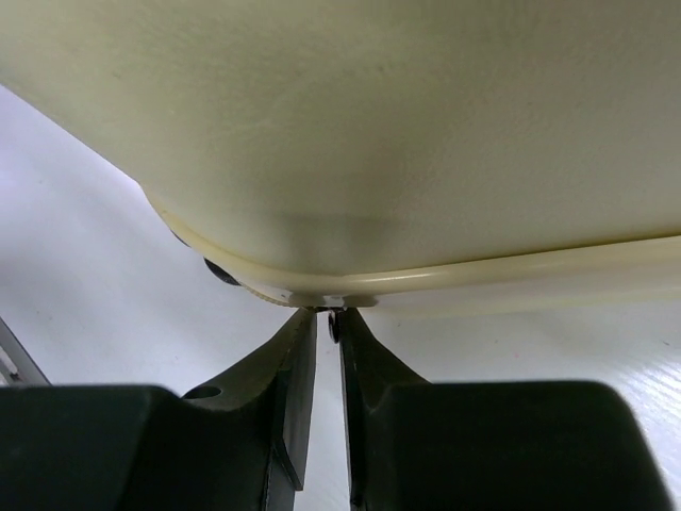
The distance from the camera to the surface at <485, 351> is 0.20m.
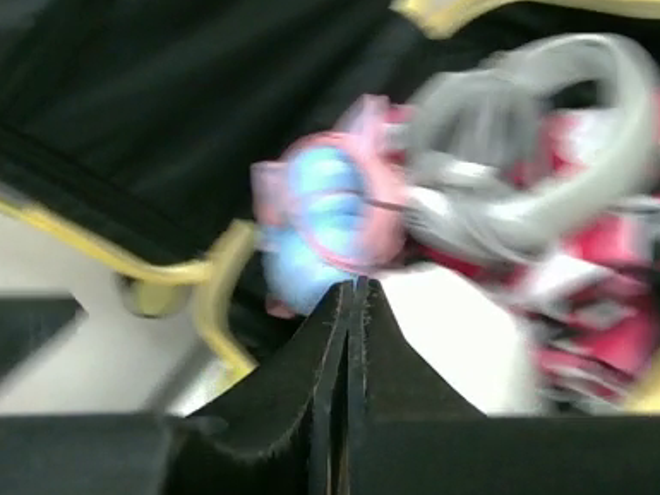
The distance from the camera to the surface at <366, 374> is 0.09m.
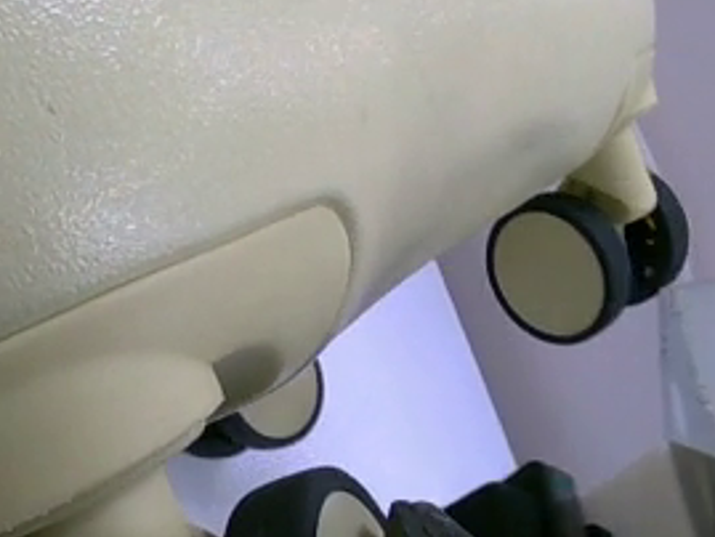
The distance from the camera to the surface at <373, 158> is 0.13m.
